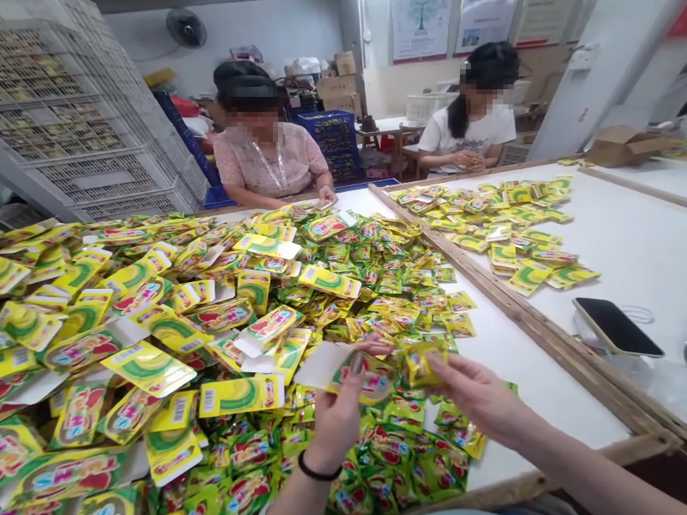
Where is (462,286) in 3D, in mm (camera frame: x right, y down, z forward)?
(288, 94, 619)

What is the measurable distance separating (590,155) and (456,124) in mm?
680

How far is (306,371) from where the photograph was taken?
248 mm

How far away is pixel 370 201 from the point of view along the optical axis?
1.093 metres

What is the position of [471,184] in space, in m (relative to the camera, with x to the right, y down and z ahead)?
(0.552, -0.416, 1.132)

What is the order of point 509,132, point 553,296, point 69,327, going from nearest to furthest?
point 69,327 < point 553,296 < point 509,132

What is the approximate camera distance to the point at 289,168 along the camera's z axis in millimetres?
1120

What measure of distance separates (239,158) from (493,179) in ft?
3.537

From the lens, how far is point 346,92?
12.387 feet

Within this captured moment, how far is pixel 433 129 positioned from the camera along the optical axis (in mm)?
1255

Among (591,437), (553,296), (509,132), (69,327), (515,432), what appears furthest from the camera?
(509,132)

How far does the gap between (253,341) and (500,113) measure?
5.016ft

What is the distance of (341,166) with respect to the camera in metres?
3.017

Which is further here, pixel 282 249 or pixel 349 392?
pixel 282 249

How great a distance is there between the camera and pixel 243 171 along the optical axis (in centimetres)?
106.8

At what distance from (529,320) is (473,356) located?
0.149 metres

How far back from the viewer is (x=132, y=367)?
374 mm

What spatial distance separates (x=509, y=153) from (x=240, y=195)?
11.130 feet

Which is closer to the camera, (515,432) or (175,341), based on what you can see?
(515,432)

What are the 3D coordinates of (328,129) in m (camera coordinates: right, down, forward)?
(-0.141, -1.642, 2.630)

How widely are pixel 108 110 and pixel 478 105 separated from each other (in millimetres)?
1784

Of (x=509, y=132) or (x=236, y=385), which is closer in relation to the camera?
(x=236, y=385)

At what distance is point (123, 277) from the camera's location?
0.475m
